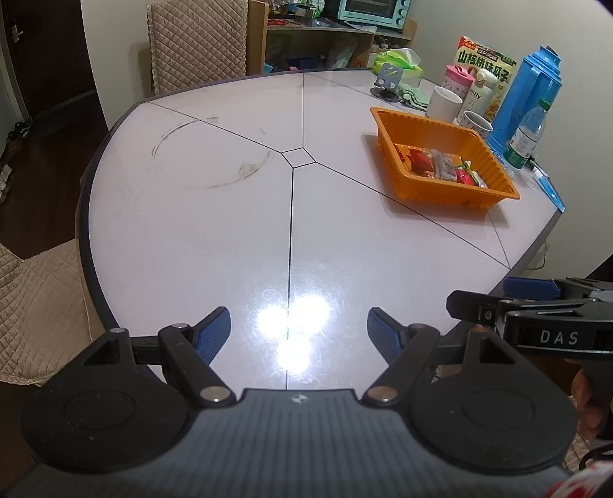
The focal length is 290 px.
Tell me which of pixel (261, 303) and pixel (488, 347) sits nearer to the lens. Pixel (488, 347)
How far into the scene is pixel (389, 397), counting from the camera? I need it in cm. 5.7 centimeters
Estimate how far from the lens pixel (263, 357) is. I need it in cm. 28.7 centimeters
